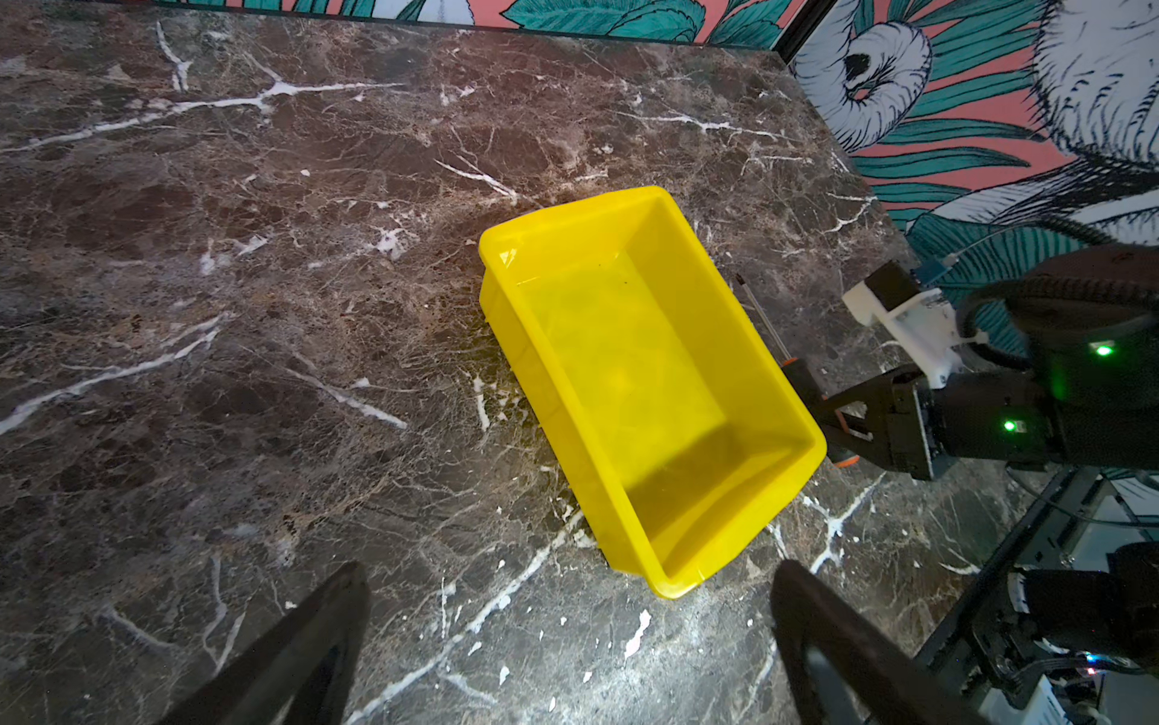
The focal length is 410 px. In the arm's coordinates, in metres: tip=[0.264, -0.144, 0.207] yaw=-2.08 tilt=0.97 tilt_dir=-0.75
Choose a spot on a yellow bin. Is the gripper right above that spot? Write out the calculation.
Yellow bin: at (682, 431)
Where the gripper would land: (463, 575)
Offset right in the picture ≈ 0.169 m
Offset up in the picture ≈ 0.099 m
Picture right, in the arm's axes = (cos(yaw), sin(yaw)) = (cos(-2.08), sin(-2.08)) = (-0.487, -0.873)
Picture up, in the arm's axes = (-sin(yaw), cos(yaw)) = (0.873, -0.487)
Move = offset right × picture right + offset up × picture up = 0.169 × (-0.487, -0.873) + 0.099 × (0.873, -0.487) = (0.004, -0.196) m
New position = tip + move = (0.264, -0.144) + (0.004, -0.196) = (0.268, -0.340) m
Distance to move = √(0.004² + (-0.196)²) = 0.196 m
Lined up (within 0.02 m)? 0.196 ≥ 0.02, so no
